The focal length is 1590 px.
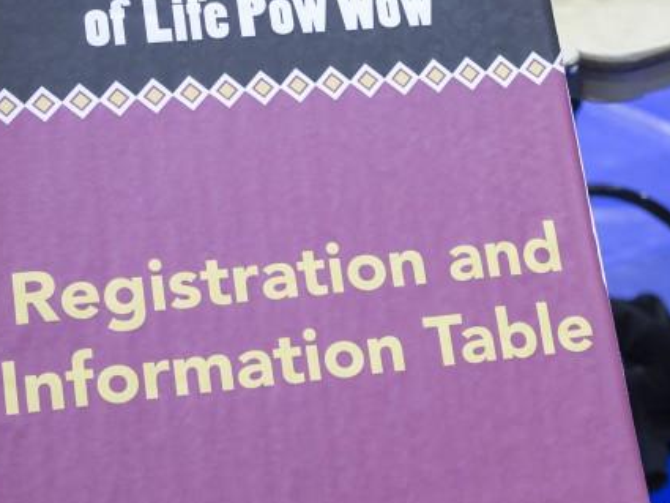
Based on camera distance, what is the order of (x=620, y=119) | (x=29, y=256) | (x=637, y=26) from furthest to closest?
(x=620, y=119) → (x=637, y=26) → (x=29, y=256)

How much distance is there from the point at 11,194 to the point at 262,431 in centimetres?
25

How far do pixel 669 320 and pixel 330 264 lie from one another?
1370 mm

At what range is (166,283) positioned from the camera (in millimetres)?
1160

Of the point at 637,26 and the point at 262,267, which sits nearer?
the point at 262,267

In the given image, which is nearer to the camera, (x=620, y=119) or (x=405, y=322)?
(x=405, y=322)

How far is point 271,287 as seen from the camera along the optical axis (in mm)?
1177

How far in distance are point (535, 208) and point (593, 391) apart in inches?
5.8

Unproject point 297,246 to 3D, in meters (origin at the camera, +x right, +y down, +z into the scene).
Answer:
(-0.03, 0.00, 1.19)

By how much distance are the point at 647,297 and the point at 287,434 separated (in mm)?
1448

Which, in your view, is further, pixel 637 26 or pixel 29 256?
pixel 637 26

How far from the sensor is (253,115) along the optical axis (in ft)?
3.94

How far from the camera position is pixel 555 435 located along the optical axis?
1190mm

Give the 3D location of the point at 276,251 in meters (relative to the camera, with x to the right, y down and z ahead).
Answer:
(-0.04, 0.00, 1.18)

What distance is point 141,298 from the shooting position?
3.79 feet

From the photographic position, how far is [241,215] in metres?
1.18

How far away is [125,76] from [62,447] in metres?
0.27

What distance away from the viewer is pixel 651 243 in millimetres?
2838

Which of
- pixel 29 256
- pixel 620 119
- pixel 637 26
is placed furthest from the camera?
pixel 620 119

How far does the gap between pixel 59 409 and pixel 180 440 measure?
87mm

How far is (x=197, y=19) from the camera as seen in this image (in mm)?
1211

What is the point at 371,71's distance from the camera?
4.01 ft

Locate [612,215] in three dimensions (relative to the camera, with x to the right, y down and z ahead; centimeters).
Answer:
(52, -7, 294)
